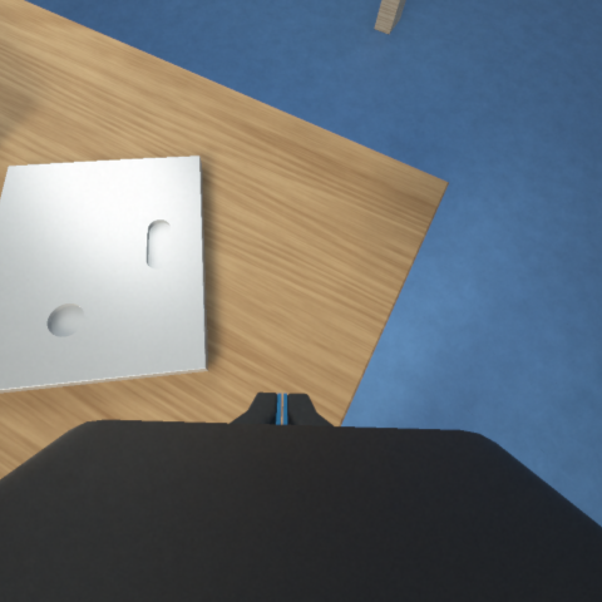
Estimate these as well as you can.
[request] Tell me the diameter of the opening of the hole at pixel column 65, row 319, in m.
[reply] 0.027
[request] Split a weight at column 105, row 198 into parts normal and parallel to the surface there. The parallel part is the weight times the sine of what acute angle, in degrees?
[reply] 0
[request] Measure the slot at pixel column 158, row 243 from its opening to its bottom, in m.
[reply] 0.005
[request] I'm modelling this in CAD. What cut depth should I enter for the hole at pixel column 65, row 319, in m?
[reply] 0.005
